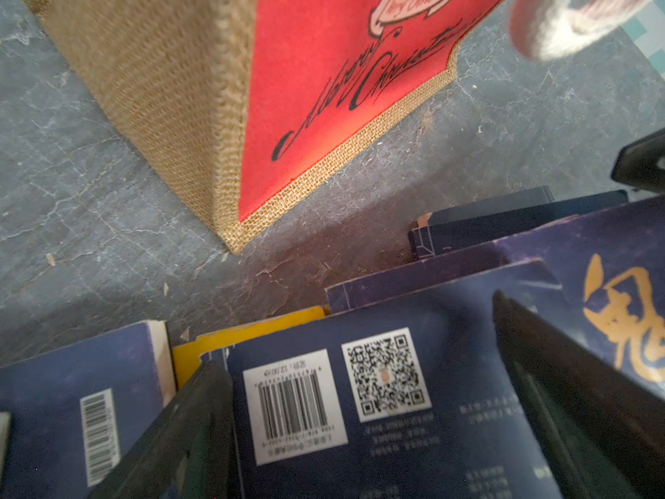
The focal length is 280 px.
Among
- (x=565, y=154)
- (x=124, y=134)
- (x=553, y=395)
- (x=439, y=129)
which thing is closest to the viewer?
(x=553, y=395)

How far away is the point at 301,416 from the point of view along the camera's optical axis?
9.4 centimetres

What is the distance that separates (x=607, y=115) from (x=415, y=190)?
0.268 m

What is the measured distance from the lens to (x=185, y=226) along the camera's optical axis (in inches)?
5.87

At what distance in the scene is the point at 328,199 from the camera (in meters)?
0.207

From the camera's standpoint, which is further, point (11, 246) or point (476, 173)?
point (476, 173)

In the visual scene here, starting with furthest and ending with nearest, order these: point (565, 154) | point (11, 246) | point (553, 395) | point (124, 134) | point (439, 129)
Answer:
point (565, 154) → point (439, 129) → point (124, 134) → point (11, 246) → point (553, 395)

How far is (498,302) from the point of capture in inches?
3.87

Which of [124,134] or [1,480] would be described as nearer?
[1,480]

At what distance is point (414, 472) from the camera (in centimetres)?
9.4

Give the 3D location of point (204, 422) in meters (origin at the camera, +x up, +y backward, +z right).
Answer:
(-0.048, -0.082, -0.039)

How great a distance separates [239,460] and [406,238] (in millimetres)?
172

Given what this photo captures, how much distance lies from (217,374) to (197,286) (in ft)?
0.213

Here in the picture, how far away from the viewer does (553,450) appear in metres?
0.082

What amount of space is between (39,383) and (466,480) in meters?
0.145

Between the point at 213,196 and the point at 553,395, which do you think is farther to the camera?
the point at 213,196

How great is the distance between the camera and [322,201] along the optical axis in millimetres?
204

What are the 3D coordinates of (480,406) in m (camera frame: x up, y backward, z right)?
(-0.048, -0.099, 0.048)

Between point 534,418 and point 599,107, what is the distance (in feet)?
1.247

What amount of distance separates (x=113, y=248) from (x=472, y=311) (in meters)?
0.160

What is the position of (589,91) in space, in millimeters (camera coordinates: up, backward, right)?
(162, -325, 278)

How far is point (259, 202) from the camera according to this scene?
0.169m

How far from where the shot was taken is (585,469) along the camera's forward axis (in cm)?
7.4
